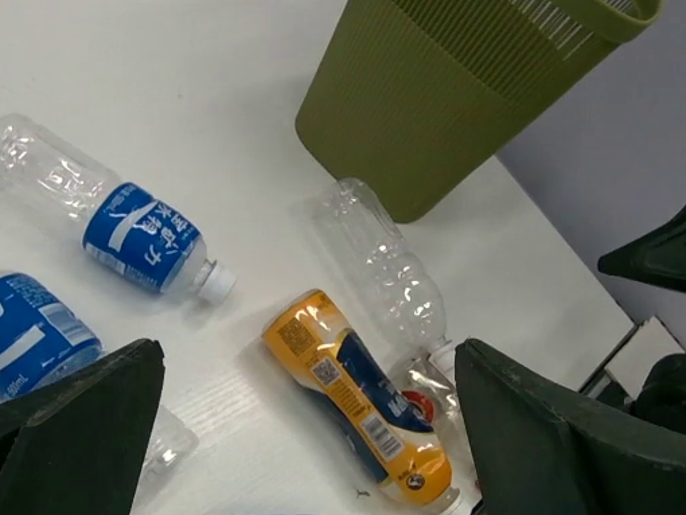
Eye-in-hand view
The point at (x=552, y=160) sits 32.4 inches from the camera.
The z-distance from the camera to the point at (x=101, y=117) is 19.7 inches.
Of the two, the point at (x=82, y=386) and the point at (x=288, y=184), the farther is the point at (x=288, y=184).
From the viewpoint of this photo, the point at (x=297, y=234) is 21.2 inches away.
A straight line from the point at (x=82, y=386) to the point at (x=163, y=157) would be 17.5 inches long.
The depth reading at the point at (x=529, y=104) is 18.9 inches.
